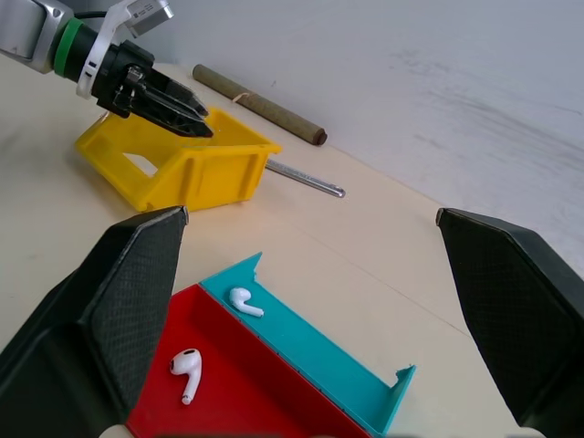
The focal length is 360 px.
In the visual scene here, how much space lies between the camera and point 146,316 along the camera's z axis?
72 mm

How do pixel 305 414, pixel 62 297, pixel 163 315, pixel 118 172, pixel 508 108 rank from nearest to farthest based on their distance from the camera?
pixel 62 297
pixel 163 315
pixel 305 414
pixel 118 172
pixel 508 108

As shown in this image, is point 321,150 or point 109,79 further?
point 321,150

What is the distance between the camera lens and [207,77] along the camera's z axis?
2.654 ft

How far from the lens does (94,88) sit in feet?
1.00

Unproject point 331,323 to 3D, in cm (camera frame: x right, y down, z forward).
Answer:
(4.1, 9.8, 32.8)

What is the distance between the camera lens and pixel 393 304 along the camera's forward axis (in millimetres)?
393

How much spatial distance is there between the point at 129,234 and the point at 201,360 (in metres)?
0.19

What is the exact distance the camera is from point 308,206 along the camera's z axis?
519mm

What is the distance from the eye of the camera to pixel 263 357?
0.775 feet

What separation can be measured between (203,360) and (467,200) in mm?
648

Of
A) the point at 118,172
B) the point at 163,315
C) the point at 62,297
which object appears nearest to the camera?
the point at 62,297

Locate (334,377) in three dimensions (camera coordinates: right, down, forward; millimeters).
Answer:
(36, 122, 270)

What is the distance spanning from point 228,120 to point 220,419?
33.0 cm

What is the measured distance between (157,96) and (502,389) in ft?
1.08

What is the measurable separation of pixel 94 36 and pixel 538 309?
1.149ft

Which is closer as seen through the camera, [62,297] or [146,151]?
[62,297]

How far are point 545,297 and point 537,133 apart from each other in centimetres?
71.0

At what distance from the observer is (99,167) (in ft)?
1.14

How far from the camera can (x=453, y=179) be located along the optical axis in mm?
721

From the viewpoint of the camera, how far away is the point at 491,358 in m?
0.07

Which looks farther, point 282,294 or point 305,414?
point 282,294

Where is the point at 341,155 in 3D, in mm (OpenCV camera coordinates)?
(122, -134, 798)
